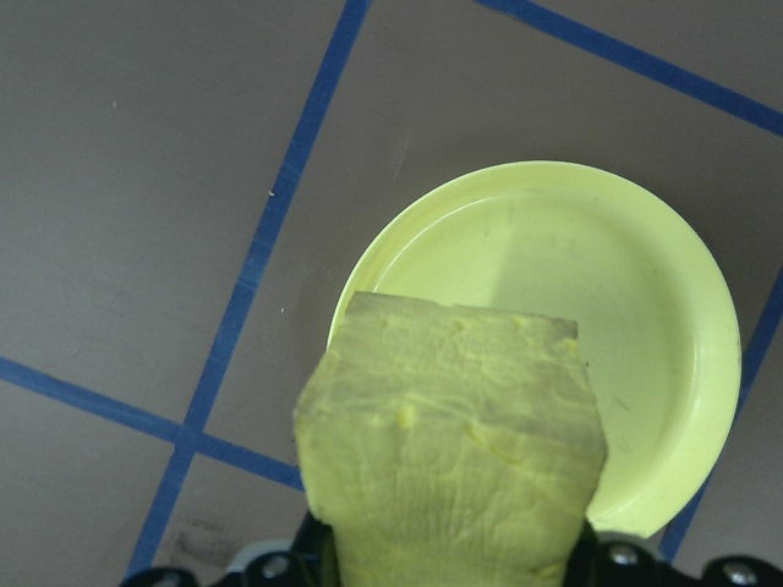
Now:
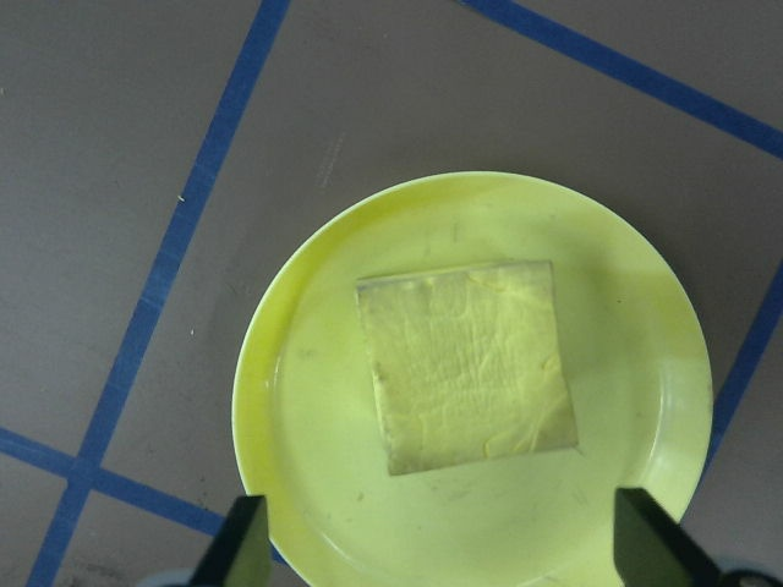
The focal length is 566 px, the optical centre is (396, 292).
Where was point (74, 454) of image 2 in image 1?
[180, 421]
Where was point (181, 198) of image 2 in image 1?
[272, 193]
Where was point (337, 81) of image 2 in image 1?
[404, 87]
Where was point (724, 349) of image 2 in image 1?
[748, 312]
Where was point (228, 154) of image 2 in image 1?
[311, 154]
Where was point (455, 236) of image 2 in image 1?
[511, 219]
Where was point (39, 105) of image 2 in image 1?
[146, 115]
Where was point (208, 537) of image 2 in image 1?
[299, 492]
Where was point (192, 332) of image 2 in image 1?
[282, 310]
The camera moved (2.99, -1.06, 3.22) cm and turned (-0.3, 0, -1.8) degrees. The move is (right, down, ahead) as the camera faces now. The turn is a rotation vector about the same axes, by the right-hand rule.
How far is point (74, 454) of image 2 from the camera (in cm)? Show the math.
Same point in image 1: (180, 421)
Lens distortion: small
Corrected for the turn = (180, 421) rotated by (0.3, 0, 1.8) degrees = (176, 411)
Shift in x = 176 − 74 = 102 px
Pixels from centre = 176 − 396 = -220 px
Depth = (focal length × move right − pixels from centre × move ahead) ÷ shift = (566 × 2.99 − (-220) × 3.22) ÷ 102 = (1692.34 − (-708.4)) ÷ 102 = 2400.74 ÷ 102 = 23.5 cm
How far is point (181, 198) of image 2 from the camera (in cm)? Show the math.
Same point in image 1: (272, 193)
Lens distortion: small
Corrected for the turn = (272, 193) rotated by (0.3, 0, 1.8) degrees = (275, 186)
Shift in x = 275 − 181 = 94 px
Pixels from centre = 275 − 396 = -121 px
Depth = (focal length × move right − pixels from centre × move ahead) ÷ shift = (566 × 2.99 − (-121) × 3.22) ÷ 94 = (1692.34 − (-389.62)) ÷ 94 = 2081.96 ÷ 94 = 22.1 cm
